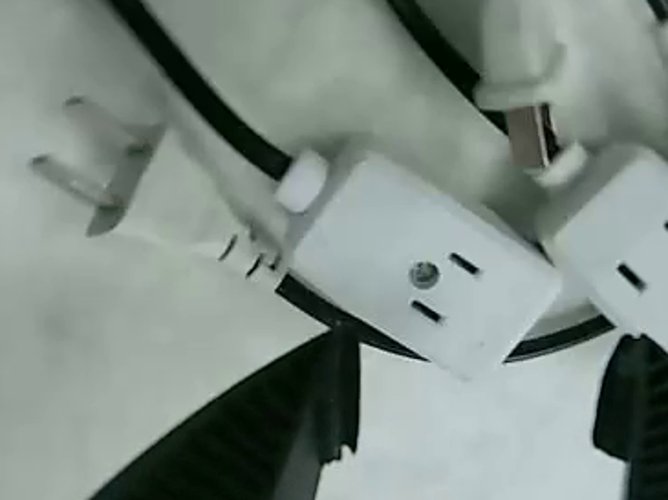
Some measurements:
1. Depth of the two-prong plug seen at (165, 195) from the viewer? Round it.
roughly 16 cm
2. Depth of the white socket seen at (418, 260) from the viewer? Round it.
roughly 16 cm
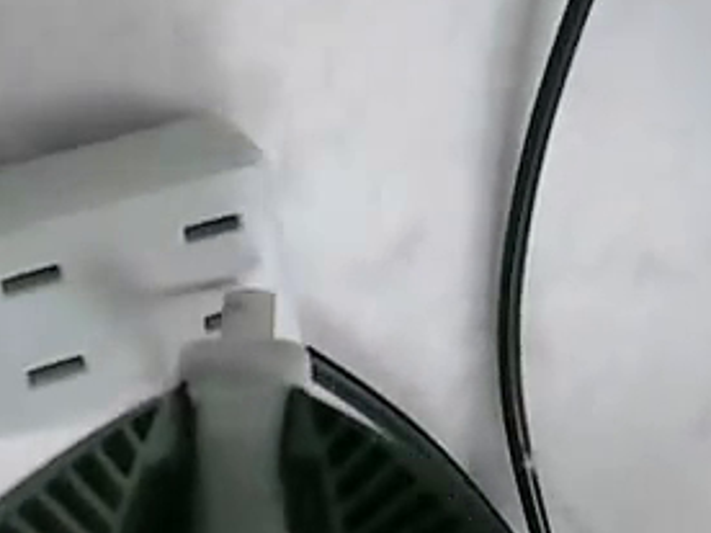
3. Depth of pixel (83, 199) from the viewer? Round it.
roughly 14 cm
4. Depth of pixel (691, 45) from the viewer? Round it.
roughly 17 cm
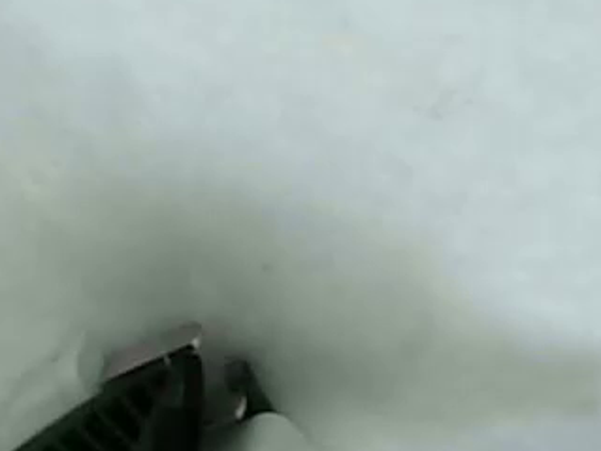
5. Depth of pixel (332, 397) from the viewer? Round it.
roughly 16 cm
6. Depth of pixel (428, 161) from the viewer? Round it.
roughly 13 cm
